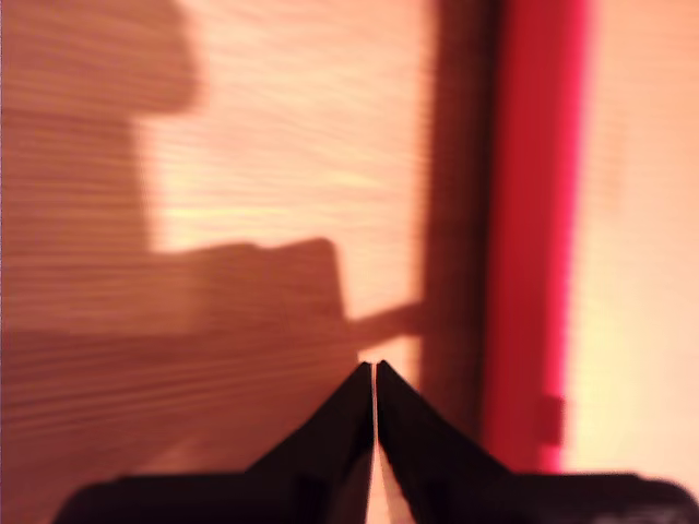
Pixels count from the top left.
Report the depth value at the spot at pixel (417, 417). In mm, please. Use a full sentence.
Measured from the camera, the spot at pixel (417, 417) is 98 mm away.
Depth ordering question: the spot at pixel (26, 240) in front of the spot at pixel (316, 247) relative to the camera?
Yes
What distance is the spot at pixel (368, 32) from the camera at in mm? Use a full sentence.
The camera sees the spot at pixel (368, 32) at a depth of 151 mm.
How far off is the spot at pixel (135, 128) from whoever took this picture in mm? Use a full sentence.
The depth at the spot at pixel (135, 128) is 119 mm.
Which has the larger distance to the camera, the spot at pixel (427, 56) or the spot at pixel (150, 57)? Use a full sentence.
Of the spot at pixel (427, 56) and the spot at pixel (150, 57), the one with the larger depth is the spot at pixel (427, 56).
